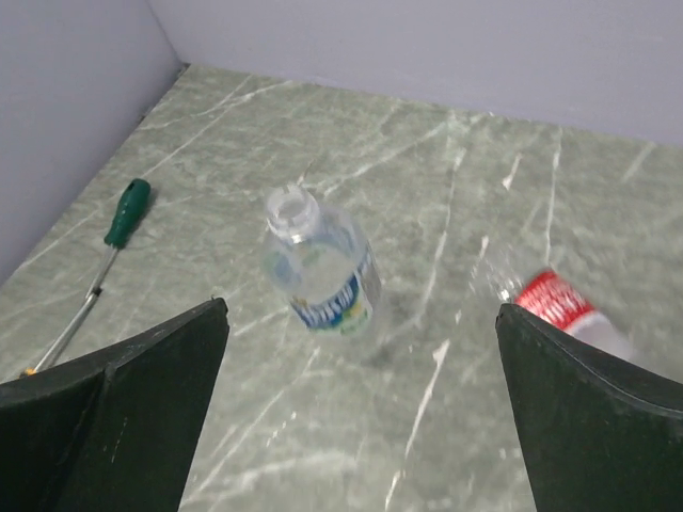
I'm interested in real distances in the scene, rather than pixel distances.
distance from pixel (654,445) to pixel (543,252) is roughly 39 cm
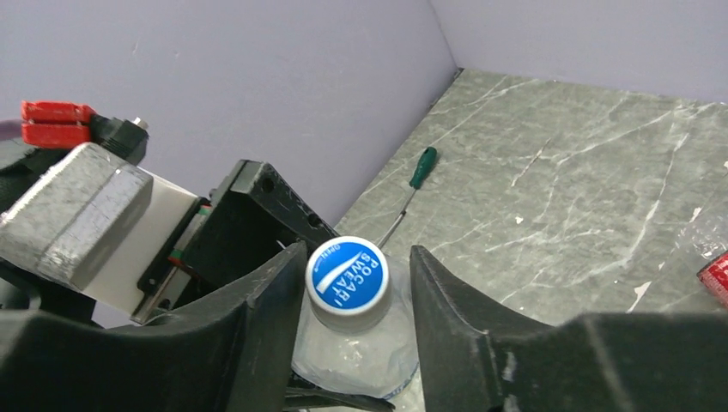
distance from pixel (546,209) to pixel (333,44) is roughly 46 cm
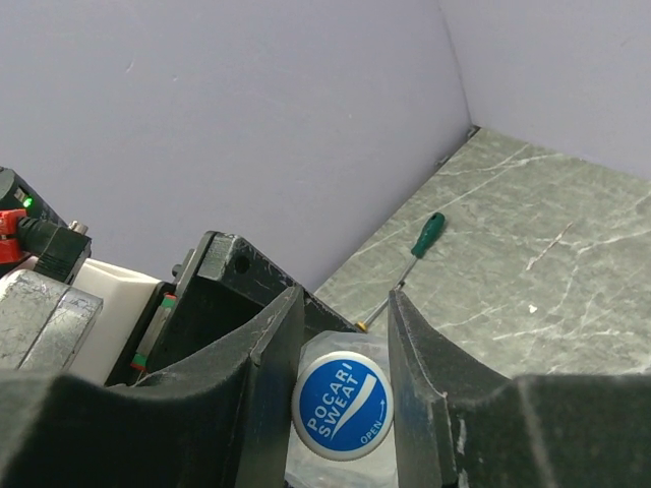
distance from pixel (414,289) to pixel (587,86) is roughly 39 cm
